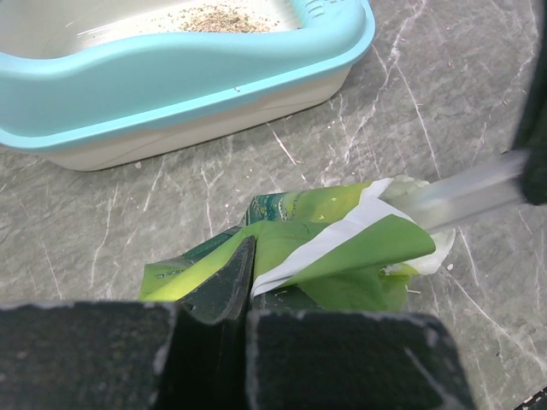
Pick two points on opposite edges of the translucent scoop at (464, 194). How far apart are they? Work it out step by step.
Physical span ≈ 2.4 cm
Endpoints: (457, 175), (474, 217)
Span in the image = √((474 - 457)² + (217 - 175)²) = 45 px
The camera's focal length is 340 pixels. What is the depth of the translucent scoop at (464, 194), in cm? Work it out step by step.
Depth = focal length × physical span / span in the image = 340 × 2.4 / 45 = 18.1 cm
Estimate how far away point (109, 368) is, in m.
0.03
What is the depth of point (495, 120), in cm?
44.4
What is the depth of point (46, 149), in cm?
34.6
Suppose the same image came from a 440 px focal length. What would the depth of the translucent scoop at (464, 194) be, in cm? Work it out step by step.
Depth = focal length × physical span / span in the image = 440 × 2.4 / 45 = 23.5 cm
